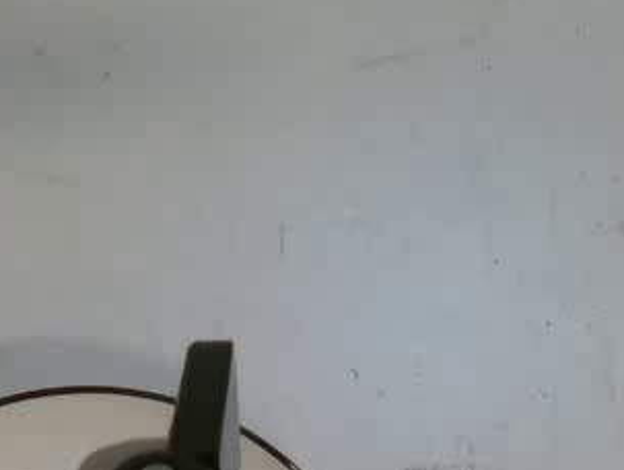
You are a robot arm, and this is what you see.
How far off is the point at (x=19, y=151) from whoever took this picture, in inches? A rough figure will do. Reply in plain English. The range from the camera to the point at (x=19, y=151) is 16 inches.
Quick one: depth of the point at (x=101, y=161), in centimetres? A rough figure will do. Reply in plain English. The estimated depth of the point at (x=101, y=161) from the camera is 42 centimetres.
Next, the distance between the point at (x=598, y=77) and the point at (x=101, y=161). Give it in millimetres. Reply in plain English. distance from the point at (x=598, y=77) to the point at (x=101, y=161) is roughly 173 millimetres
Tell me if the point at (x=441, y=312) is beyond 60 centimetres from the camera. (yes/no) No
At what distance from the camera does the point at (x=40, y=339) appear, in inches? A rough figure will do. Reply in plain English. The estimated depth of the point at (x=40, y=339) from the camera is 16 inches.
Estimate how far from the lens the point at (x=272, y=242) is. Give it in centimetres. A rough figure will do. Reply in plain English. Along the camera's viewing axis, the point at (x=272, y=242) is 42 centimetres out.
